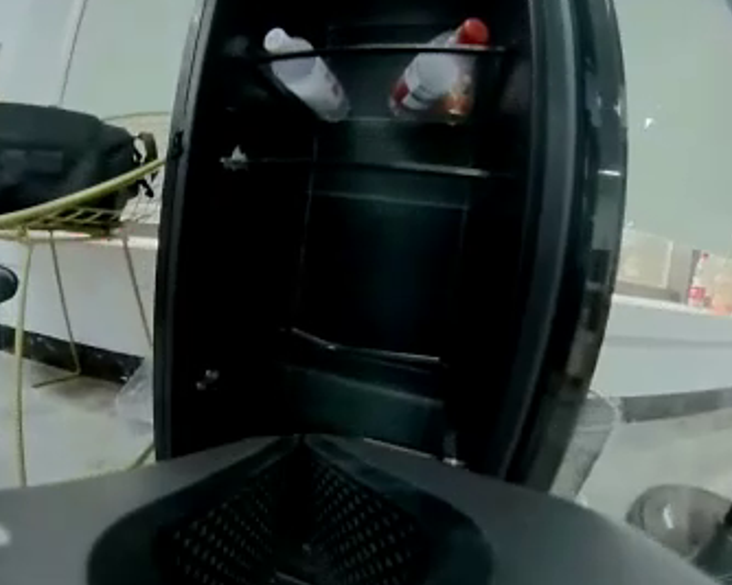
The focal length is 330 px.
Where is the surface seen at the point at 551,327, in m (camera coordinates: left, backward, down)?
(-0.140, -0.244, 0.027)

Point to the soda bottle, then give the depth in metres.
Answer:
(437, 75), 0.398 metres

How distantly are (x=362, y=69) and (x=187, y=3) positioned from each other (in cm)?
82.5

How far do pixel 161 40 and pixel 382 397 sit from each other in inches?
48.50

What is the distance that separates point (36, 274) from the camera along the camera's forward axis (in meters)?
0.687

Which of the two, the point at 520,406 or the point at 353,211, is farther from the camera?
the point at 353,211

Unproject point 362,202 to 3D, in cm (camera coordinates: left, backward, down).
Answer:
(0.3, -57.1, -15.7)

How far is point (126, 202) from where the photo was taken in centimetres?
47.1

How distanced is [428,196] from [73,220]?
0.584m

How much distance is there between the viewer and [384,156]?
564 mm

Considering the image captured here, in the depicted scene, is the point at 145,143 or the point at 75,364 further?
the point at 75,364

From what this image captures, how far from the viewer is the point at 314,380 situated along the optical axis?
49.8 cm

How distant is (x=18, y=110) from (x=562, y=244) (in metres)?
0.775

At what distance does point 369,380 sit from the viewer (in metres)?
0.515

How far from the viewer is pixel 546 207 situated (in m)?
0.238

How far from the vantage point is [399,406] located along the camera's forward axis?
0.480 m

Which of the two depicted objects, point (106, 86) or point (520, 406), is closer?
point (520, 406)

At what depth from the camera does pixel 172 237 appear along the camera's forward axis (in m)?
0.304
